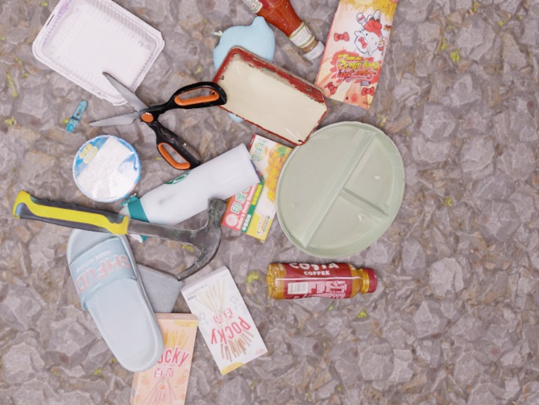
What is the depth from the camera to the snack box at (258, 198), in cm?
119.3
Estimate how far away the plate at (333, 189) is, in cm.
119.1
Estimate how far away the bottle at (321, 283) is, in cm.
120.1
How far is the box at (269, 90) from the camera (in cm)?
111.7
